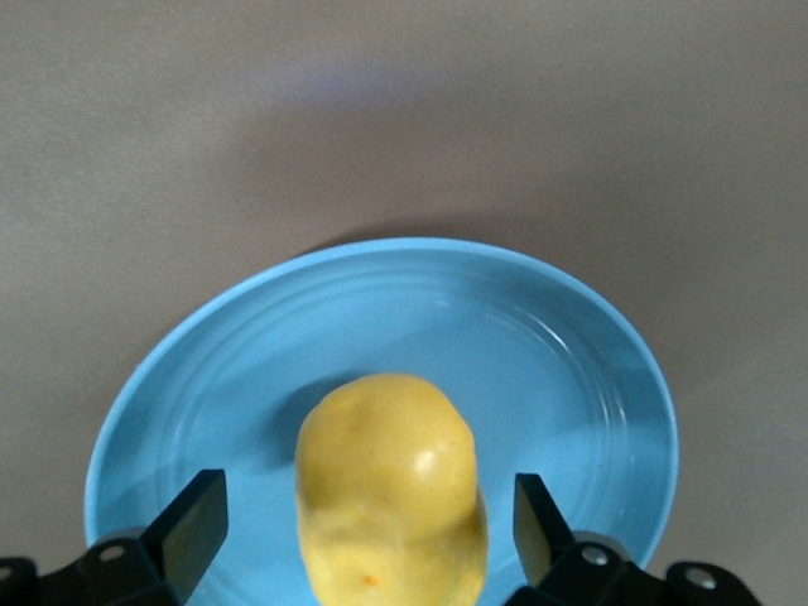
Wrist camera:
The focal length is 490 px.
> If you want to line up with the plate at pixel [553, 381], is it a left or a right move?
Hmm, right.
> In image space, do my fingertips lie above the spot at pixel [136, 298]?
No.
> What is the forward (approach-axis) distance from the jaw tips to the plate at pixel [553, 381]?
Approximately 0.9 centimetres.
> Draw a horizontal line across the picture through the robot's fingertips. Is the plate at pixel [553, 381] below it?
No.
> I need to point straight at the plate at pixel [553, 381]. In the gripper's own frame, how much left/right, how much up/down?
Shift 6.2 centimetres right and 3.2 centimetres up.
